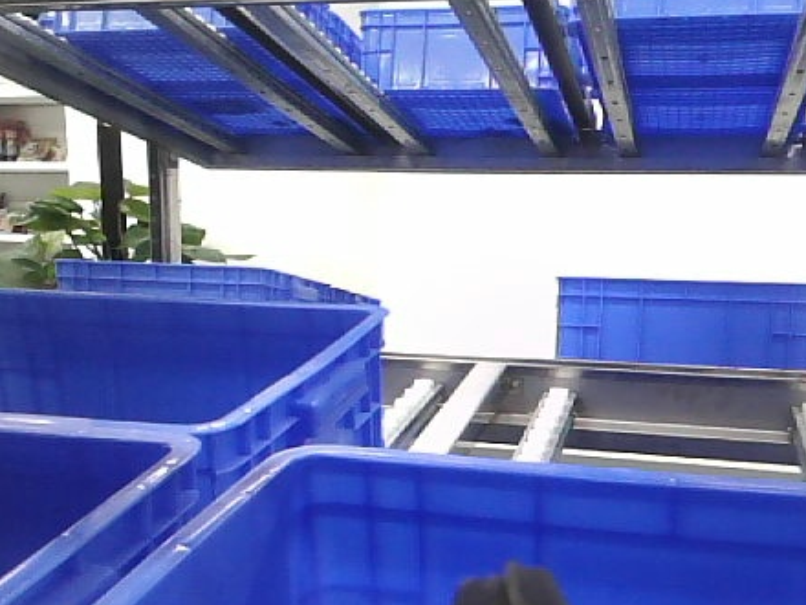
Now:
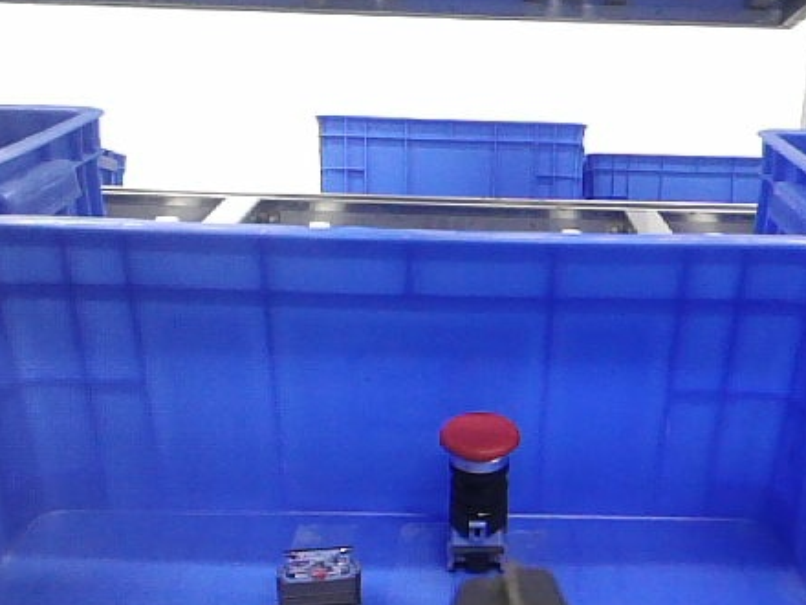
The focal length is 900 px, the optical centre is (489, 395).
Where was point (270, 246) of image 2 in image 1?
[546, 484]
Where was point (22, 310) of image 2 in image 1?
[329, 526]
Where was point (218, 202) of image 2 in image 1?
[469, 368]
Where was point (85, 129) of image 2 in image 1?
[374, 330]
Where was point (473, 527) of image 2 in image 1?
out of view
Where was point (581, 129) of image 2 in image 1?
out of view
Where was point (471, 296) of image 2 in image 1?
[735, 541]
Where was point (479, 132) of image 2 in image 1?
[714, 292]
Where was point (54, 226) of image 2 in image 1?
[364, 458]
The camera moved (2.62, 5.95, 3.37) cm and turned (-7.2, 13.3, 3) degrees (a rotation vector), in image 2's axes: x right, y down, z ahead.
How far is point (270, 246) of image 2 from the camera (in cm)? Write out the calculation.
In image 1: (546, 484)
Lens distortion: small
Without the rotation = (546, 484) rotated by (7.2, -13.3, -3) degrees = (337, 373)
Shift in y = 373 − 246 = 127 px
Pixels from centre = 373 − 395 = -22 px
Depth = (focal length × move down − pixels from centre × move ahead) ÷ shift = (900 × 5.95 − (-22) × 3.37) ÷ 127 = (5355 − (-74.14)) ÷ 127 = 5429.14 ÷ 127 = 42.7 cm
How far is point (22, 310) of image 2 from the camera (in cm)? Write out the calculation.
In image 1: (329, 526)
Lens distortion: small
Without the rotation = (329, 526) rotated by (7.2, -13.3, -3) degrees = (108, 431)
Shift in y = 431 − 310 = 121 px
Pixels from centre = 431 − 395 = 36 px
Depth = (focal length × move down − pixels from centre × move ahead) ÷ shift = (900 × 5.95 − 36 × 3.37) ÷ 121 = (5355 − 121.32) ÷ 121 = 5233.68 ÷ 121 = 43.3 cm
